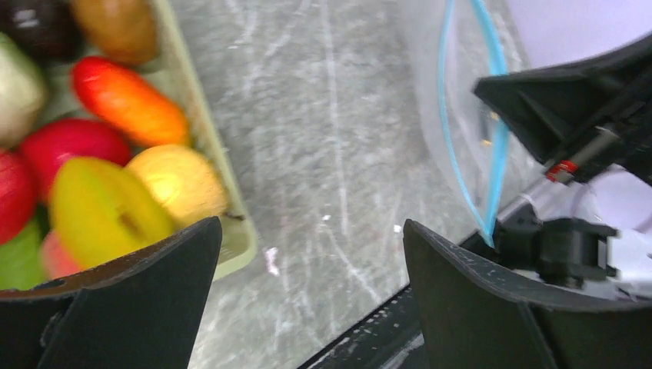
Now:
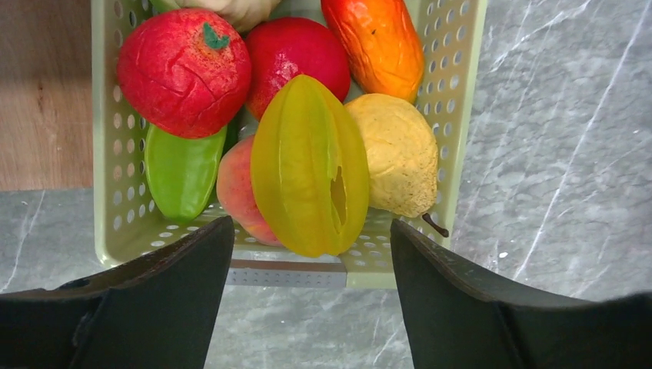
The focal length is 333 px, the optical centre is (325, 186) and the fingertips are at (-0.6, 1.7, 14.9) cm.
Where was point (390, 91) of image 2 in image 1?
[163, 142]
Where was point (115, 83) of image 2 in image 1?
out of view
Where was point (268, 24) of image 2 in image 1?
[34, 132]
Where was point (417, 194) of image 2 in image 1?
[208, 202]
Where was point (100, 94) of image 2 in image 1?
out of view
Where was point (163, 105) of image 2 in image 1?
out of view
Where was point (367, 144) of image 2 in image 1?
[151, 183]
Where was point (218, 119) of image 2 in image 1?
[11, 218]
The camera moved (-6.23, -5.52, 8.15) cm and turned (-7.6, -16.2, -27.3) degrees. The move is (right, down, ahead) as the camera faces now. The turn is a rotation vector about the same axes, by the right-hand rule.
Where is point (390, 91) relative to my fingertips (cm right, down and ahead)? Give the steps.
In image 1: (163, 142)
Lens distortion: small
Corrected for the turn = (163, 142) rotated by (7.6, 16.2, 27.3) degrees = (306, 57)
Parallax in x = 306 − 390 = -84 px
Pixels from centre = 306 − 325 = -19 px
Depth = (focal length × move right − pixels from centre × move ahead) ÷ parallax = (333 × (-6.23) − (-19) × 8.15) ÷ (-84) = (-2074.59 − (-154.85)) ÷ (-84) = -1919.74 ÷ (-84) = 22.9 cm
Right of the camera = (x − centre x) × depth ÷ focal length = (390 − 325) × 22.9 ÷ 333 = 4.5 cm
Down from the camera = (y − centre y) × depth ÷ focal length = (91 − 186) × 22.9 ÷ 333 = -6.5 cm
Offset = (right, down, depth) − fingertips = (4.5, -6.5, 22.9) − (-0.6, 1.7, 14.9) = (5.1, -8.2, 8.0) cm
Would closing now pinch that exact spot? no
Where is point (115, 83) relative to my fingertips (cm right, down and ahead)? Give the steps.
In image 1: out of view, so can't triangulate
Depth by eye ≈ 18.0 cm
Right of the camera ≈ -11.5 cm
Down from the camera ≈ -5.7 cm
Offset = (right, down, depth) − fingertips = (-11.5, -5.7, 18.0) − (-0.6, 1.7, 14.9) = (-10.9, -7.4, 3.1) cm
Would closing now pinch that exact spot? no
